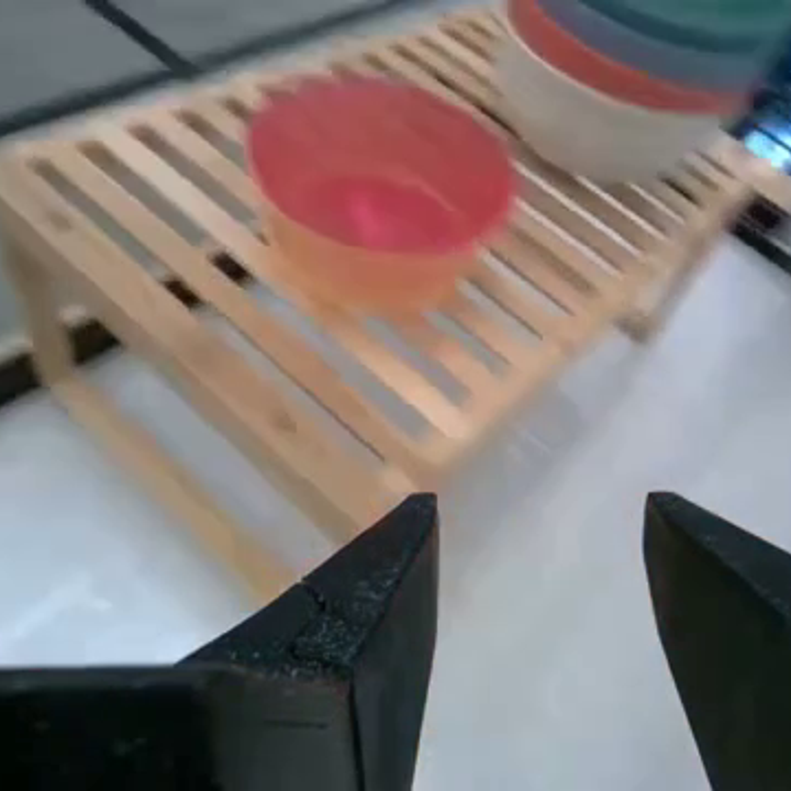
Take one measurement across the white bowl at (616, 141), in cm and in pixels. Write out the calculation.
Physical span ≈ 11.0 cm
Edge pixels: (497, 83), (680, 159)
Span in pixels = √((680 − 497)² + (159 − 83)²) = 198 px
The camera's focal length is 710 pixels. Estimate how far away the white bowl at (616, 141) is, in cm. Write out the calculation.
Depth = focal length × physical span ÷ span in pixels = 710 × 11.0 ÷ 198 = 39.4 cm
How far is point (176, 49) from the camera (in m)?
2.153
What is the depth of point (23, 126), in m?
1.766
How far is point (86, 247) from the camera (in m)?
0.298
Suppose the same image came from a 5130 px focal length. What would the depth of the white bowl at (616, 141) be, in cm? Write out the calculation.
Depth = focal length × physical span ÷ span in pixels = 5130 × 11.0 ÷ 198 = 285.0 cm
